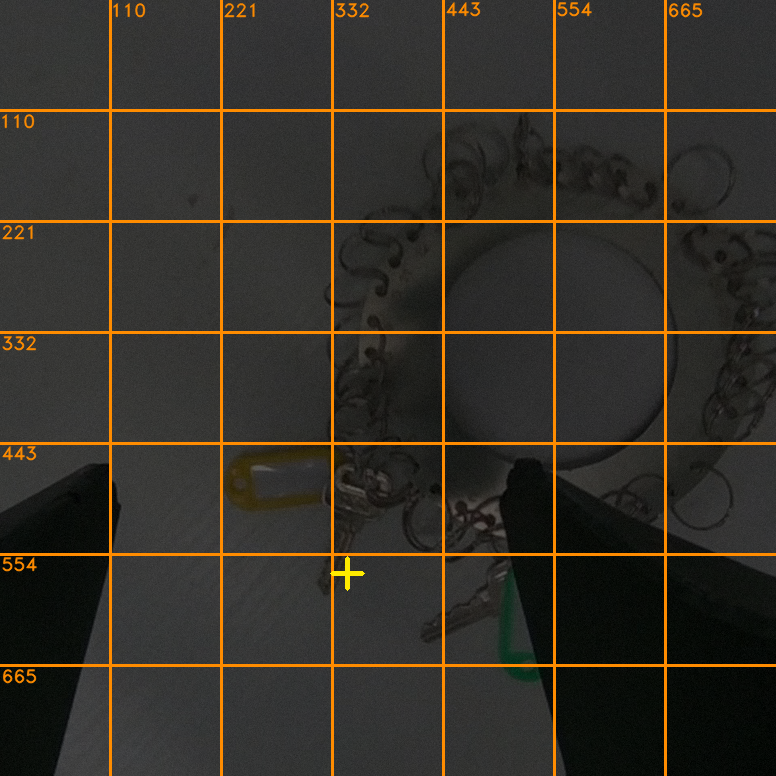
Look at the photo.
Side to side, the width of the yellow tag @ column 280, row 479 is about 22 millimetres.
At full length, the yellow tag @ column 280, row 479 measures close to 43 millimetres.
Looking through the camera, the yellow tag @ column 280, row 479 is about 267 millimetres away.
